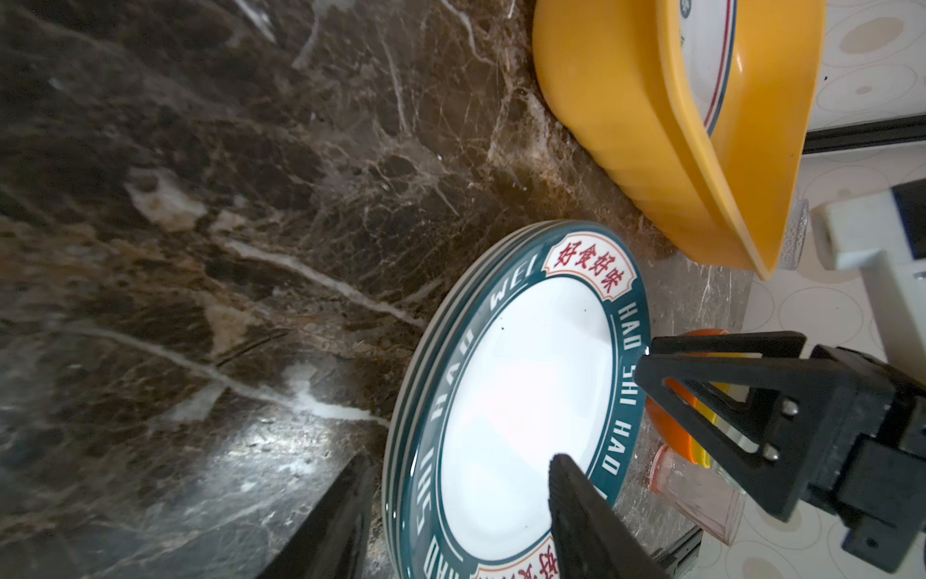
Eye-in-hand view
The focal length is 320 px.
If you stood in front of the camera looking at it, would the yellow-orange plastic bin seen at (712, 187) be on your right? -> No.
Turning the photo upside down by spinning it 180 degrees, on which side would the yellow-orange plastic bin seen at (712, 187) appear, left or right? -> Left.
